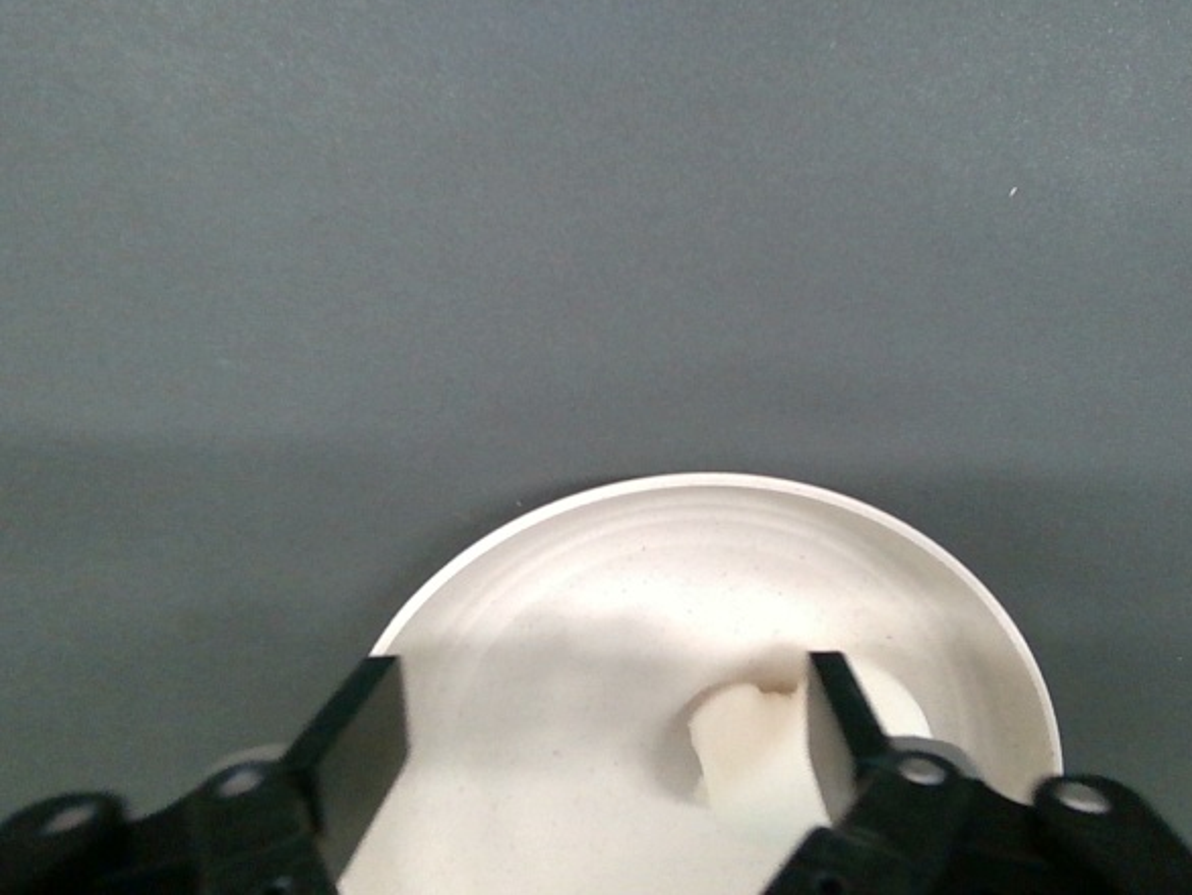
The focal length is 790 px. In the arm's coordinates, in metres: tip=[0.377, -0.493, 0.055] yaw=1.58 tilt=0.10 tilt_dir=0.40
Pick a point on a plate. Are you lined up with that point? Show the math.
Plate: pixel (609, 588)
Spot straight below the gripper: (612, 606)
Gap right in the picture ≈ -0.001 m
Gap up in the picture ≈ 0.005 m
Picture right, in the arm's axes = (cos(yaw), sin(yaw)) = (cos(1.58), sin(1.58)) = (-0.009, 1.000)
Picture up, in the arm's axes = (-sin(yaw), cos(yaw)) = (-1.000, -0.009)
Move = gap right · picture right + gap up · picture up = -0.001 · (-0.009, 1.000) + 0.005 · (-1.000, -0.009) = (-0.005, -0.001) m
Goal = tip + move = (0.377, -0.493) + (-0.005, -0.001) = (0.372, -0.494) m
Distance to move = √((-0.005)² + (-0.001)²) = 0.005 m
Lined up (within 0.02 m)? 0.005 < 0.02, so yes
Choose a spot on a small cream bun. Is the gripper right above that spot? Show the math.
Small cream bun: pixel (747, 753)
Spot straight below the gripper: (612, 606)
Gap right in the picture ≈ 0.036 m
Gap up in the picture ≈ -0.036 m
Picture right, in the arm's axes = (cos(yaw), sin(yaw)) = (cos(1.58), sin(1.58)) = (-0.009, 1.000)
Picture up, in the arm's axes = (-sin(yaw), cos(yaw)) = (-1.000, -0.009)
Move = gap right · picture right + gap up · picture up = 0.036 · (-0.009, 1.000) + (-0.036) · (-1.000, -0.009) = (0.036, 0.036) m
Goal = tip + move = (0.377, -0.493) + (0.036, 0.036) = (0.413, -0.457) m
Distance to move = √(0.036² + 0.036²) = 0.051 m
Lined up (within 0.02 m)? 0.051 ≥ 0.02, so no
